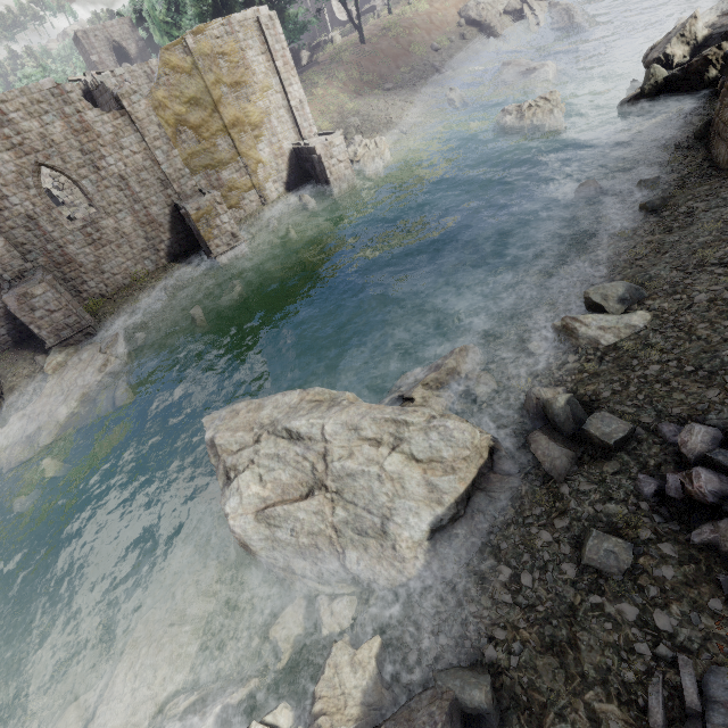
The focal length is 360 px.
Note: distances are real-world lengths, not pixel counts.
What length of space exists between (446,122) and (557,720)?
110 feet

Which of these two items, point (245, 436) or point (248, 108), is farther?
point (248, 108)

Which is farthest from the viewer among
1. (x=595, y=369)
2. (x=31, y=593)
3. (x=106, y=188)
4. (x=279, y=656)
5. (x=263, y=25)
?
(x=263, y=25)

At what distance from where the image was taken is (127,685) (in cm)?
875

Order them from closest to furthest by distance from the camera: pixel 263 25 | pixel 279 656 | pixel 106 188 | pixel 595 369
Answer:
pixel 279 656 → pixel 595 369 → pixel 106 188 → pixel 263 25

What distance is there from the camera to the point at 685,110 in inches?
663

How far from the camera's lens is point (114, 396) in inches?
654

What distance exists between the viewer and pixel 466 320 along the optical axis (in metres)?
13.8

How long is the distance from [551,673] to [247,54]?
3055cm

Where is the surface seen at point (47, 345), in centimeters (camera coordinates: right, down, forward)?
(-1673, -99, 1922)

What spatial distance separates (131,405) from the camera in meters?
16.8

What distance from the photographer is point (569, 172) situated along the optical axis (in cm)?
1803

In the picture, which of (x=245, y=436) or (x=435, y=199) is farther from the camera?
(x=435, y=199)

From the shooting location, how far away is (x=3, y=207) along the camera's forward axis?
18281 millimetres

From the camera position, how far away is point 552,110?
842 inches

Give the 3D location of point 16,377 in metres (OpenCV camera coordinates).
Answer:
(-18.24, 0.69, 19.11)

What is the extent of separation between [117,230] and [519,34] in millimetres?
48196

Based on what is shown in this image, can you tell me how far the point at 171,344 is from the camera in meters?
19.0

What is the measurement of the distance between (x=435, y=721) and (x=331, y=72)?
4534cm

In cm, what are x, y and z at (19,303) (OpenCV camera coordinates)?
(-1685, -298, 1783)

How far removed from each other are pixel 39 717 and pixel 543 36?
199 feet

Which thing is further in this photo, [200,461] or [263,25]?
[263,25]

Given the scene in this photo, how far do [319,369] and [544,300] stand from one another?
8.77 meters
